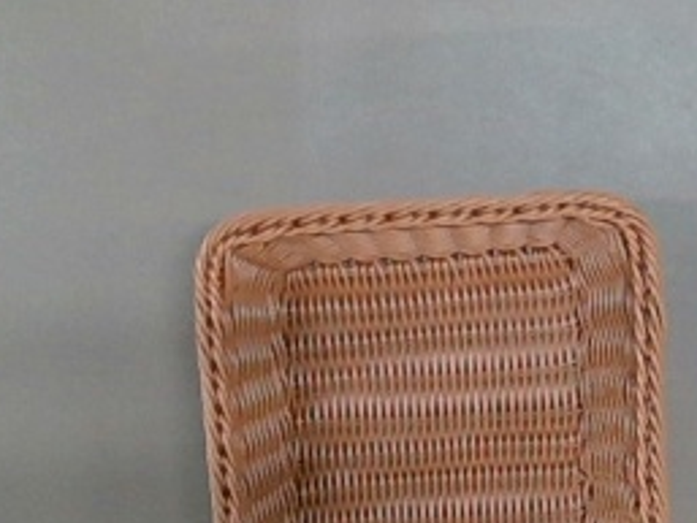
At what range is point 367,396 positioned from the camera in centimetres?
61.8

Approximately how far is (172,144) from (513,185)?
0.197 meters

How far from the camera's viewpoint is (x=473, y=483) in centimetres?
61.4

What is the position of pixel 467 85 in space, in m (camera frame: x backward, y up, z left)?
(-0.600, 0.100, -0.069)

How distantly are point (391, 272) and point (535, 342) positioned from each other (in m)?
0.093

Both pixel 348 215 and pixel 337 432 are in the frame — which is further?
pixel 337 432

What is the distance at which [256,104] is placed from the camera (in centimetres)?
61.5

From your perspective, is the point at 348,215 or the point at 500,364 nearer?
the point at 348,215

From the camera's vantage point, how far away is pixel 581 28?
1.936ft

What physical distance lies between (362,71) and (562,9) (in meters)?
0.119

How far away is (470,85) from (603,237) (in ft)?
0.389

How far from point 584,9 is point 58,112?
0.305 m

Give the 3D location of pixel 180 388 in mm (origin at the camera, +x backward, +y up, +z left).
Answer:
(-632, -75, 97)

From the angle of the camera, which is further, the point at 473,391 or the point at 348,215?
the point at 473,391

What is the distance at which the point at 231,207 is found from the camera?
621mm

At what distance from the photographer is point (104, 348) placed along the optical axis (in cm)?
63.6

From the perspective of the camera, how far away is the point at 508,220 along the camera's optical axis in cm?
55.0

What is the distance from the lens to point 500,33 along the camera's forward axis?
0.596 m

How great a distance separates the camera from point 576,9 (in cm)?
59.0

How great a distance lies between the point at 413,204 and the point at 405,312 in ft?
0.278

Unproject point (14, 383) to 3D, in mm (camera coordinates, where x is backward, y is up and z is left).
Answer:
(-643, -72, 193)
